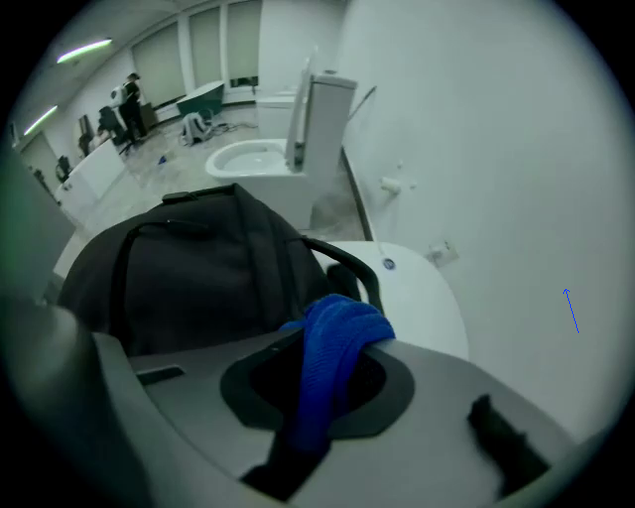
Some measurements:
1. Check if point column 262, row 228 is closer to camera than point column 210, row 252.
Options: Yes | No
No
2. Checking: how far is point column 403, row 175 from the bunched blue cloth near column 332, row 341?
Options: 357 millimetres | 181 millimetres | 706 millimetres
706 millimetres
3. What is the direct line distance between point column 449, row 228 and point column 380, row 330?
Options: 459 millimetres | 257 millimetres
459 millimetres
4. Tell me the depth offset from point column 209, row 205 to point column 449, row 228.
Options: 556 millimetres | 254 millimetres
254 millimetres
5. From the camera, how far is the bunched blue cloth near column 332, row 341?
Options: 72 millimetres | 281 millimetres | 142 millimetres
72 millimetres
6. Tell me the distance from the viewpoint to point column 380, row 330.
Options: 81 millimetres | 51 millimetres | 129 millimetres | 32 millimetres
81 millimetres
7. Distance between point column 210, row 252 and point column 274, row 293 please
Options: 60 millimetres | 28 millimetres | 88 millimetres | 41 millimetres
60 millimetres
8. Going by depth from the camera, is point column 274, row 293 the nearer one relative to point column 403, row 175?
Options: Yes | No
Yes
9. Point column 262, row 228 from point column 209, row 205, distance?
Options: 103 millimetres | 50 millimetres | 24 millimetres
50 millimetres
